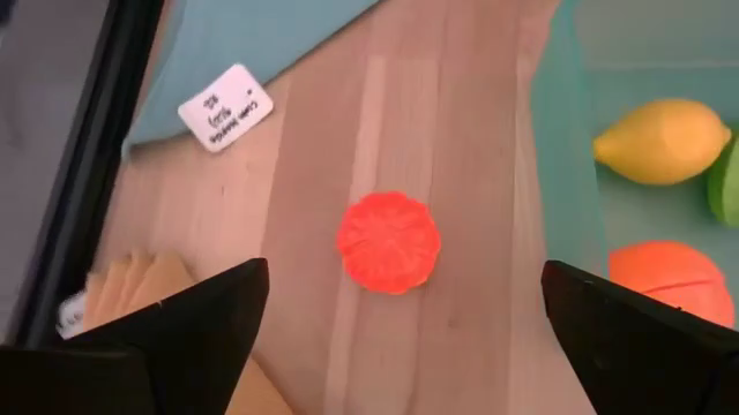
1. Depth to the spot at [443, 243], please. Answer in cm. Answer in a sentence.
From the viewpoint of this photo, the spot at [443, 243] is 21 centimeters away.
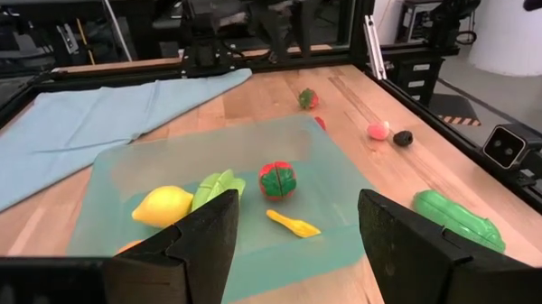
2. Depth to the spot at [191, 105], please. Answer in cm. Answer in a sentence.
From the viewpoint of this photo, the spot at [191, 105] is 54 centimeters away.
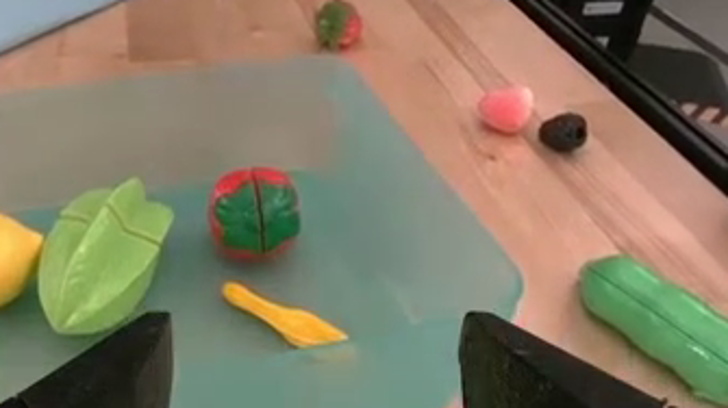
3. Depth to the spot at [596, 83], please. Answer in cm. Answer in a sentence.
From the viewpoint of this photo, the spot at [596, 83] is 53 centimeters away.
